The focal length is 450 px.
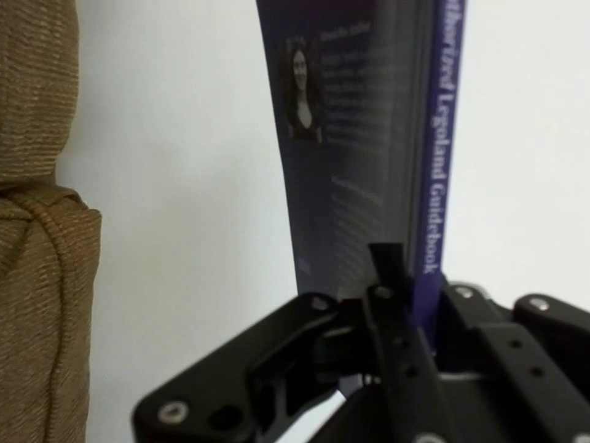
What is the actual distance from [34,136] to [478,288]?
25.2 centimetres

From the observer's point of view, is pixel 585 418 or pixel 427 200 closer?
pixel 585 418

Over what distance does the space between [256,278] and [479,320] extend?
1.026 feet

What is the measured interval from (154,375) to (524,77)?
16.94 inches

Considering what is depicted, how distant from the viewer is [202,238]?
0.407 m

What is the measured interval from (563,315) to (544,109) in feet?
1.132

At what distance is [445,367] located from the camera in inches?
4.90

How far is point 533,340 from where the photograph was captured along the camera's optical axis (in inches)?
3.75

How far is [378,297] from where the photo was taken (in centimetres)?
12.3

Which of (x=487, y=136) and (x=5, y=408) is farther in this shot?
(x=487, y=136)

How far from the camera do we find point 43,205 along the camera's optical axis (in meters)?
0.288

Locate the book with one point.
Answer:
(340, 153)

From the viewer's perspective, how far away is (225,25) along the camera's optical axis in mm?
380

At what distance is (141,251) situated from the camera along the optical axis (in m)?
0.407

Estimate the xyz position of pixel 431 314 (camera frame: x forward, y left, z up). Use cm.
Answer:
(12.5, -3.8, -2.6)

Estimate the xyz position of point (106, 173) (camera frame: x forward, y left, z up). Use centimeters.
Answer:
(39.5, 16.2, 4.2)

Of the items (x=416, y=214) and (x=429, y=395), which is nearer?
(x=429, y=395)

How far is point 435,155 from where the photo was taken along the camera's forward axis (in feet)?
0.338
